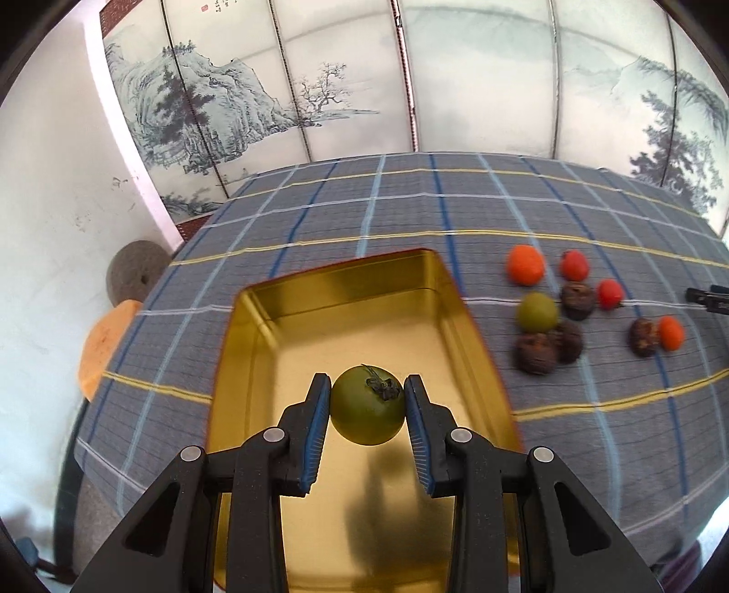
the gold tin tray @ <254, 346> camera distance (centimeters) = 23.3
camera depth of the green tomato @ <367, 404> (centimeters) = 10.1
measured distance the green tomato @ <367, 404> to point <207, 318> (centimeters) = 26.3
